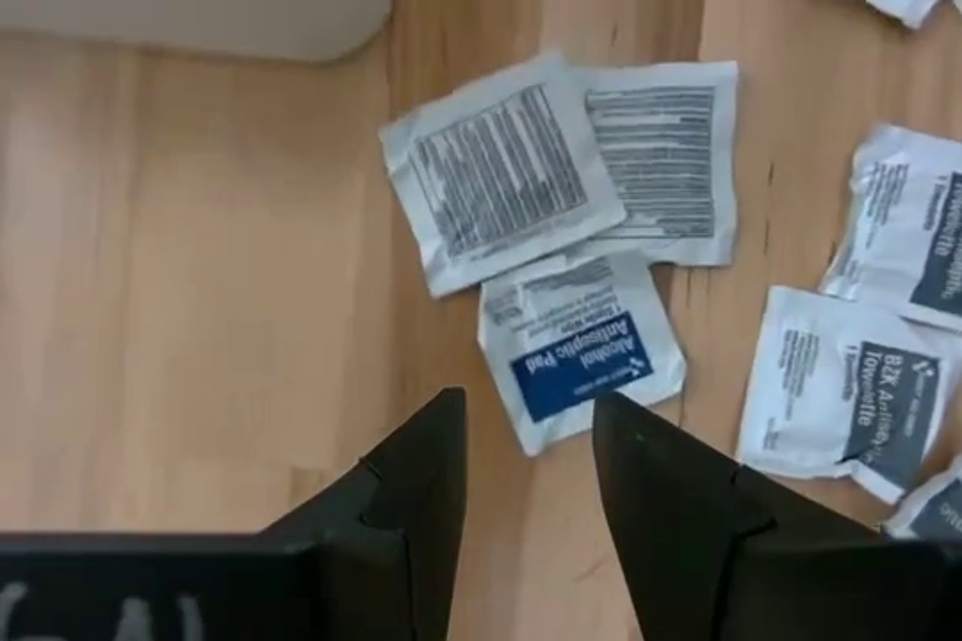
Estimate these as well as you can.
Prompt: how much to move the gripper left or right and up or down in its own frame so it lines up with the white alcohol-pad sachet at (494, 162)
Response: 8 millimeters to the left, 43 millimeters up

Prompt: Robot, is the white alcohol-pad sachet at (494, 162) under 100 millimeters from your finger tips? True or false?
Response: True

